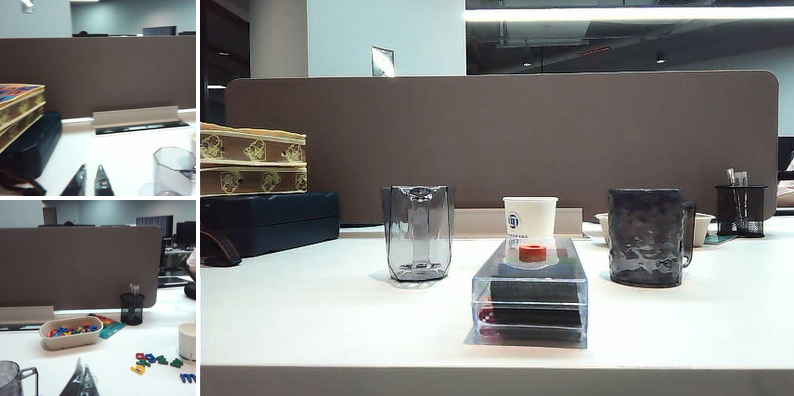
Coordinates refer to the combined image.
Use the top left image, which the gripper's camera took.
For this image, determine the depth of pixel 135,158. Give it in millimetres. 520
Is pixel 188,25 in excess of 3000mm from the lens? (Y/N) Y
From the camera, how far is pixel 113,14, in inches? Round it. 170
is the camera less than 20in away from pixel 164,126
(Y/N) N
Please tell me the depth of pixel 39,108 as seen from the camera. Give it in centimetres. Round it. 60
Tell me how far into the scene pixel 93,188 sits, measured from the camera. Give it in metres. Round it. 0.42
